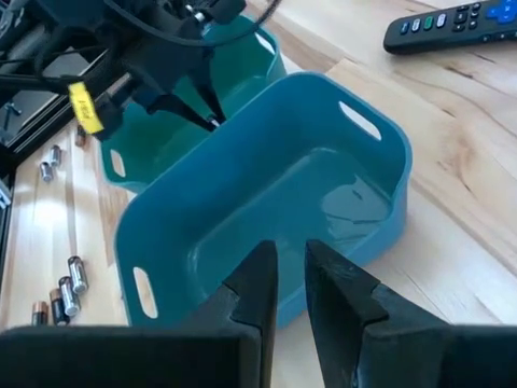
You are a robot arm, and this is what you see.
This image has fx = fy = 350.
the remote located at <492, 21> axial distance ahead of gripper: 22 centimeters.
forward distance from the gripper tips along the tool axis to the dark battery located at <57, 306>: 22 centimeters.
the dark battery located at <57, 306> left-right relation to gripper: Left.
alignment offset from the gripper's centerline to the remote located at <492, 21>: 18 centimeters to the right, then 9 centimeters up.
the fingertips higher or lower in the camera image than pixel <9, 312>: Higher.
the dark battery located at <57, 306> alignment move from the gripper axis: 23 centimeters to the left, then 19 centimeters down.
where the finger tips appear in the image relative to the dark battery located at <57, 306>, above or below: Above.
